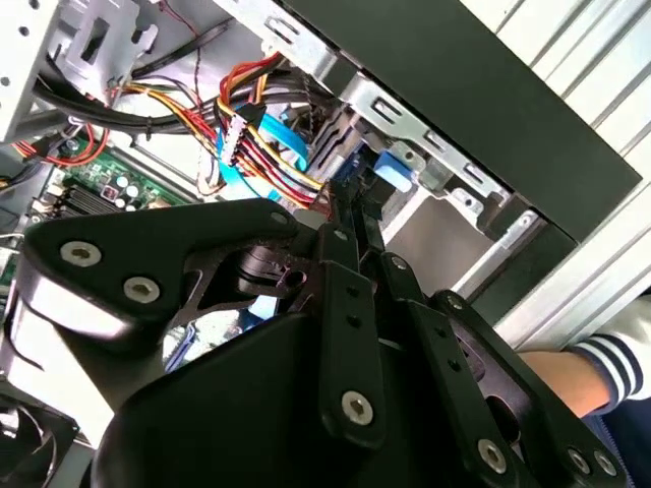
depth of point (374,356)

7.6 centimeters

Need to know the nearer one: point (143,250) or point (375,190).

point (143,250)

which one is more distant point (220,358) or point (158,59)

point (158,59)

what depth is point (606,172) at

16.2 centimeters

Between point (404,422) and point (375,190), how far is it?

12.3 centimeters

What's the camera's distance to point (404,422)?

7.4 centimeters

I'd like to know the distance between point (143,250) and point (220,358).

2.6 centimeters

How far would I have to move to get from point (374,356) to point (606,172) in a straight line?

14.5 centimeters

